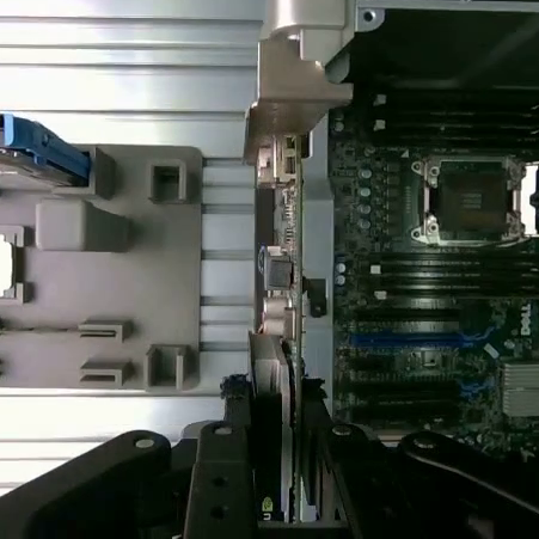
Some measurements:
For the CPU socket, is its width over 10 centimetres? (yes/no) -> no
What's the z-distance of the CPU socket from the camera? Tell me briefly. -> 39.1 centimetres.
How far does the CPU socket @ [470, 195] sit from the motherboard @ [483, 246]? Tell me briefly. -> Just about 4.5 centimetres.
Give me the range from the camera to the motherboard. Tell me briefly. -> Close to 39.3 centimetres.
